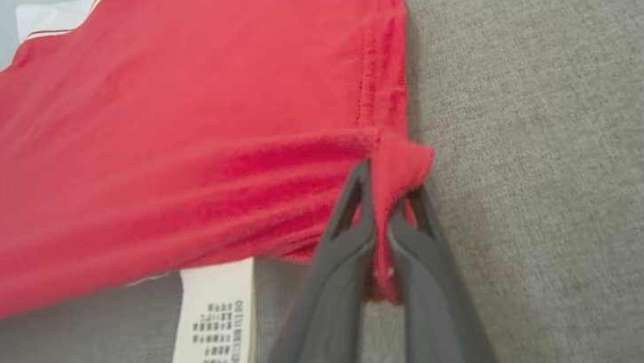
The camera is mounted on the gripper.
Between point [149, 309] and point [19, 257], the object deeper in the scene is point [19, 257].
The distance between the lens and point [415, 67] is 0.171 meters.
The estimated distance from point [238, 207] to point [472, 120] is 0.090 meters.
Along the viewing axis, point [116, 296] lies beyond point [612, 90] by 0.067 meters.
Point [472, 120] appears at a camera distance of 0.144 meters.
Point [238, 207] appears at a camera distance of 0.170 meters.
